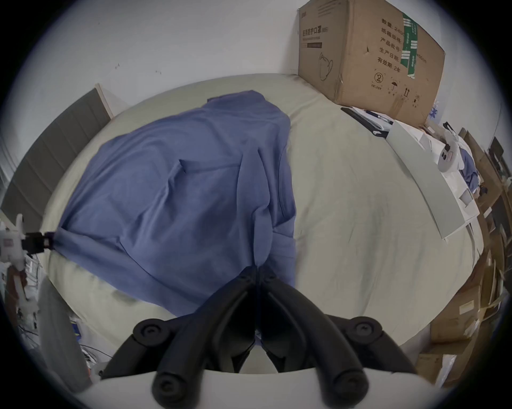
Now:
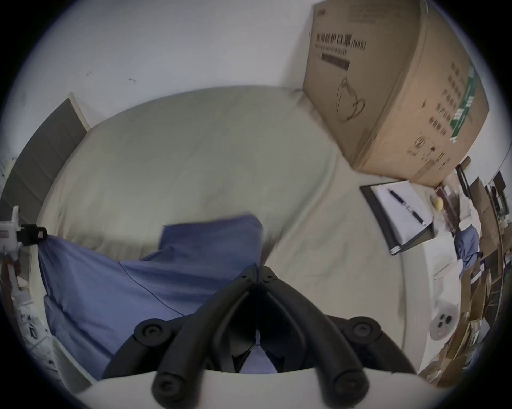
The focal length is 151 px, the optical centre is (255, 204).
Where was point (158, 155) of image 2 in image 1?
[194, 102]
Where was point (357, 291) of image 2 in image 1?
[351, 143]
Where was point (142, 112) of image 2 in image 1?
[170, 93]
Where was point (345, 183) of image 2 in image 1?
[325, 105]
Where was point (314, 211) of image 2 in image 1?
[306, 110]
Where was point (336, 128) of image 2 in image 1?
[321, 86]
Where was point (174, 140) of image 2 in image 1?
[206, 96]
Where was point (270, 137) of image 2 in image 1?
[274, 90]
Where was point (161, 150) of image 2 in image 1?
[197, 100]
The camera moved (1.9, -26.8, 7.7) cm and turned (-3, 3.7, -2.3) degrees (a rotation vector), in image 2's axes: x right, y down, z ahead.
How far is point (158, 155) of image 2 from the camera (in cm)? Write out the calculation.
Same point in image 1: (194, 102)
Lens distortion: too large to triangulate
Depth by eye ~ 31.5 cm
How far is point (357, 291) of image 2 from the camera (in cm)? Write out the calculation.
Same point in image 1: (351, 143)
Lens distortion: too large to triangulate
Depth by eye ~ 18.2 cm
